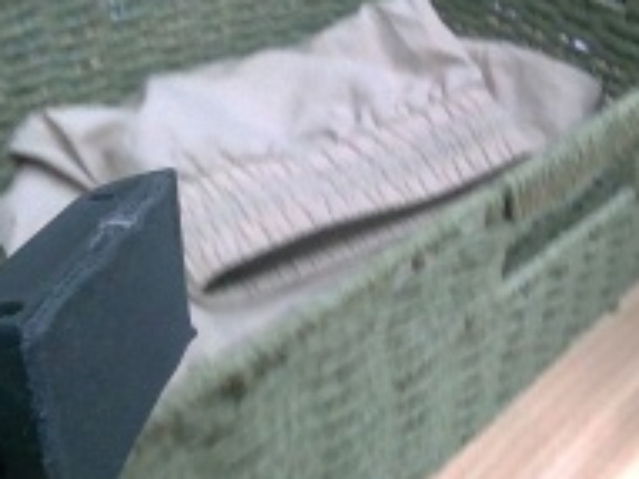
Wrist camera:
1. Work out whether the surface at (583, 423) or the surface at (128, 8) is the more distant one.
The surface at (128, 8)
2. Depth of the surface at (209, 453) from the viewer (centimetres)?
~15.8 centimeters
3. Need to know the nearer one: the surface at (533, 105) or the surface at (78, 423).
The surface at (78, 423)
4. Is the surface at (95, 88) at less than 90 centimeters from the camera?
Yes
5. The surface at (78, 423) from the surface at (128, 8), distance (centimetres)?
~33.7 centimeters
6. what depth is the surface at (85, 427) at
[centimetres]
~7.5 centimeters
